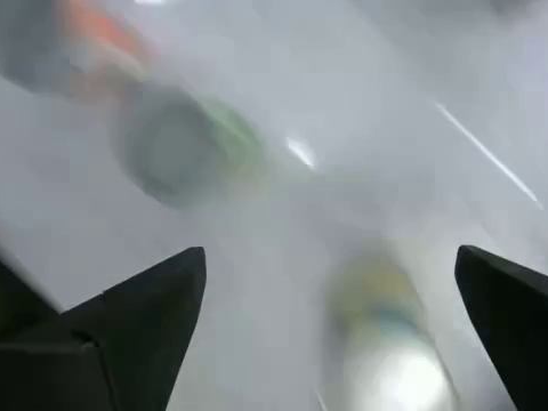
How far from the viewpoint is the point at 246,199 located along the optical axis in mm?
286

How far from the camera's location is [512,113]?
229mm

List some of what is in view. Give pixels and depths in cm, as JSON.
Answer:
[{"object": "yellowish can", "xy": [381, 331], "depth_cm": 27.8}]

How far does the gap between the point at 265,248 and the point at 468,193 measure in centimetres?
15.3

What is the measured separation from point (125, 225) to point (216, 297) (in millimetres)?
96

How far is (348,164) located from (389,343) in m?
0.141

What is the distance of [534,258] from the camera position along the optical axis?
241 mm

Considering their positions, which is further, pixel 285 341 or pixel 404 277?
pixel 285 341

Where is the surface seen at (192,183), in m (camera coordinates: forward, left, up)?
(0.294, 0.063, 0.017)

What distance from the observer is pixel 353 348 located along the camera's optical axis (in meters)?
0.287

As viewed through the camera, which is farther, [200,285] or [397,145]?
[397,145]

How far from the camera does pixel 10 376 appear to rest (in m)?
0.047

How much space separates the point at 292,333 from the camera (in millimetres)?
297

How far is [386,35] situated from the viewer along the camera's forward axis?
239 millimetres

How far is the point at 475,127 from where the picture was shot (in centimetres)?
23.6

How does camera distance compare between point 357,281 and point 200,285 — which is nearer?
point 200,285

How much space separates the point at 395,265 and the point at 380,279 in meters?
0.015

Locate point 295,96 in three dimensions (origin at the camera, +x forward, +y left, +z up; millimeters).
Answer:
(262, -15, 77)
